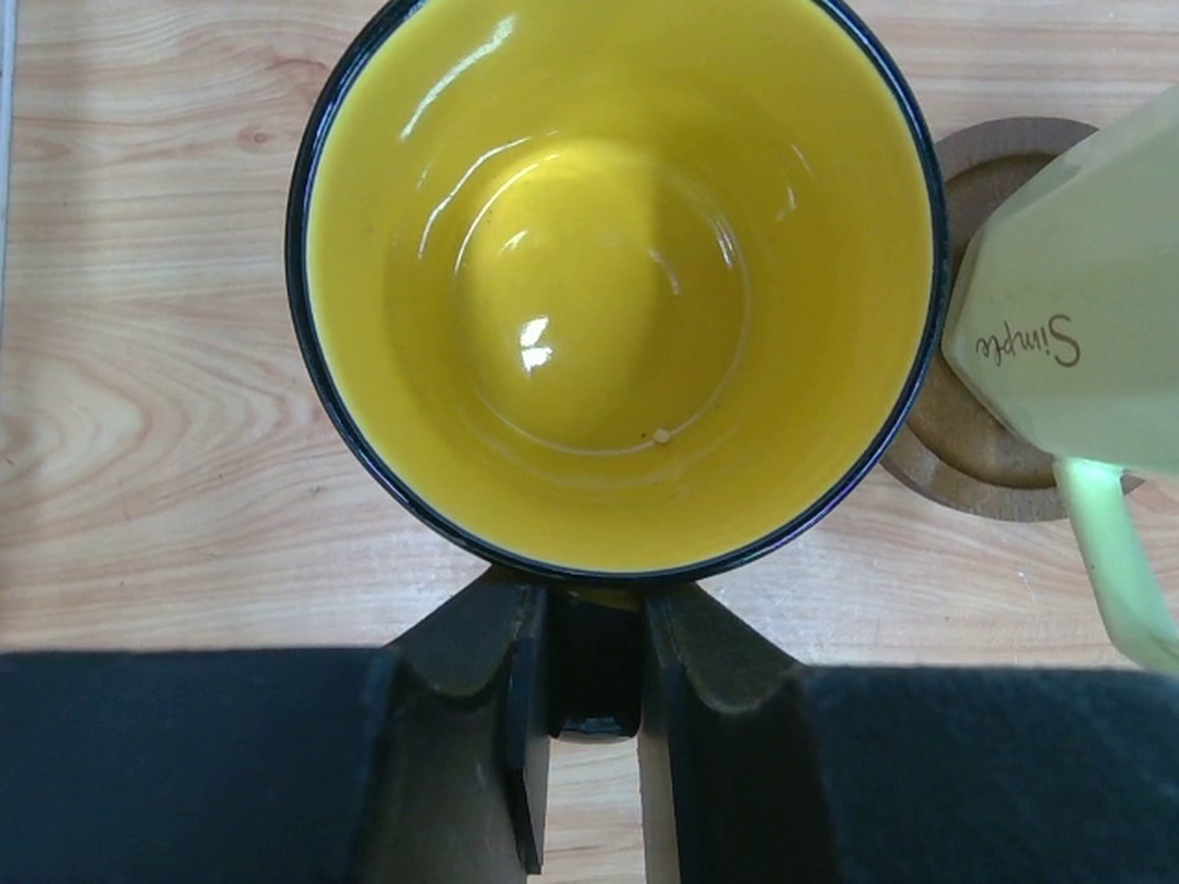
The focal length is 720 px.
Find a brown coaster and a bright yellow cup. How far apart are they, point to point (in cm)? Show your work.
Brown coaster: at (955, 455), depth ≈ 19.5 cm
Bright yellow cup: at (616, 247), depth ≈ 13.1 cm
Offset in the image plane ≈ 10.1 cm
Depth offset = 19.5 − 13.1 = 6.4 cm
Total distance = √(offset in the image plane² + depth offset²) = √(10.1² + 6.4²) = 12.0 cm
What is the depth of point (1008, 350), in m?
0.152
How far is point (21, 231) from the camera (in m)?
0.184
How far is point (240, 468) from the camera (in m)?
0.190
